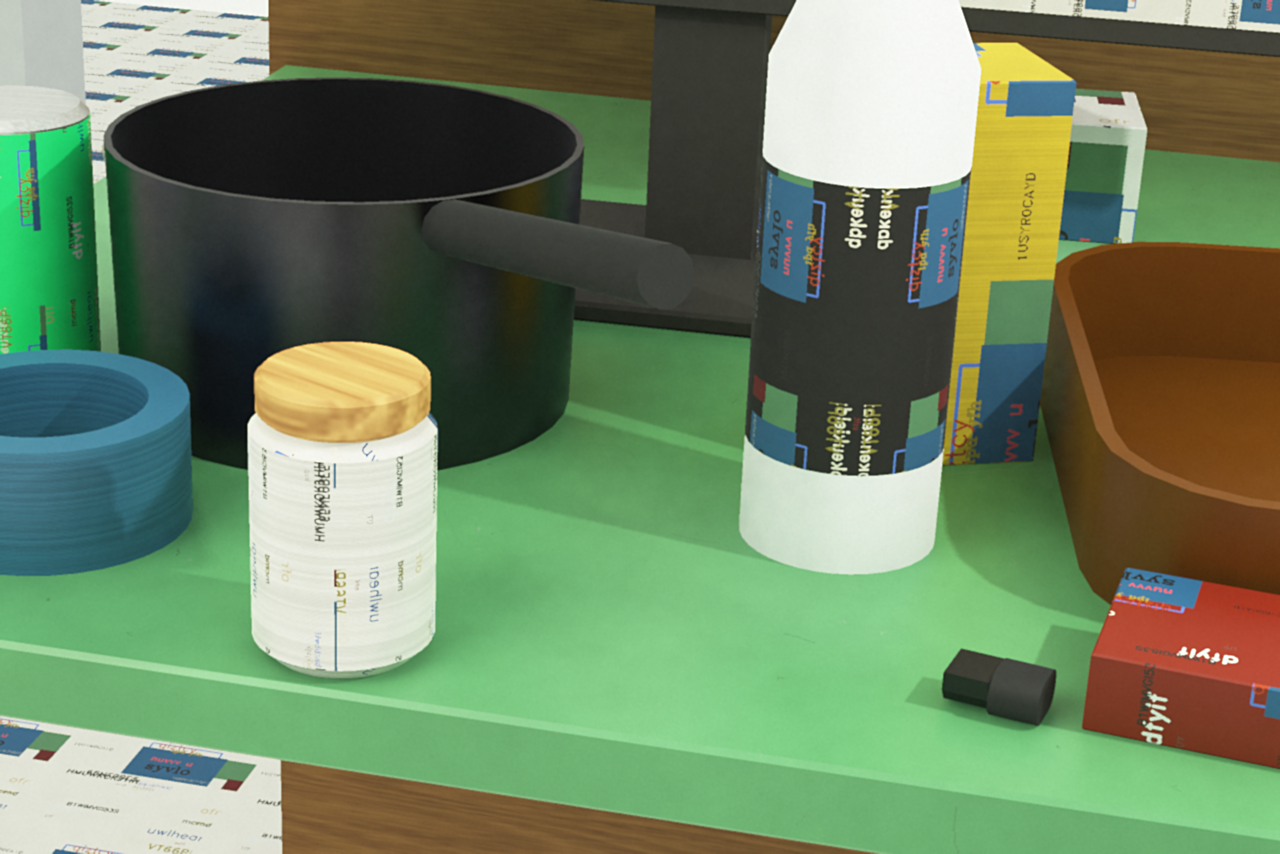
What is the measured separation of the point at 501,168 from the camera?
42.42 inches

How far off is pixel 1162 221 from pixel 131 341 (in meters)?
0.622

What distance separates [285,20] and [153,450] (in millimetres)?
761

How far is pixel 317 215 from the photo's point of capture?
35.64 inches

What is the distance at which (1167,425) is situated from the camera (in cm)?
103.4

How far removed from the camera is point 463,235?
88.4cm

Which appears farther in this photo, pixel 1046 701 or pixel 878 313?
pixel 878 313

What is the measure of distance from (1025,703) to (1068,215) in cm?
55.6

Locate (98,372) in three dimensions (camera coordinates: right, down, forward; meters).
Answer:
(-0.211, -0.021, 0.921)

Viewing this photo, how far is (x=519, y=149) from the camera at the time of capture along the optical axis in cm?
106.6

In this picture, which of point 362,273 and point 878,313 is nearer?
point 878,313

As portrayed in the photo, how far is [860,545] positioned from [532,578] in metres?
0.123

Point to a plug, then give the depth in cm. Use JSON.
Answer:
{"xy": [1000, 686], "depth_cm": 78.2}

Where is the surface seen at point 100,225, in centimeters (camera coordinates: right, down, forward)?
(-28.3, -10.6, 124.2)

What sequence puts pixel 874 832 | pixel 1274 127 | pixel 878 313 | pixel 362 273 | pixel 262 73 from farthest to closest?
pixel 262 73
pixel 1274 127
pixel 362 273
pixel 878 313
pixel 874 832

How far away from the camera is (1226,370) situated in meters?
1.101

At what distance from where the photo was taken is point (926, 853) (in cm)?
75.7

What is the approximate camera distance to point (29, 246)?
98.7 centimetres
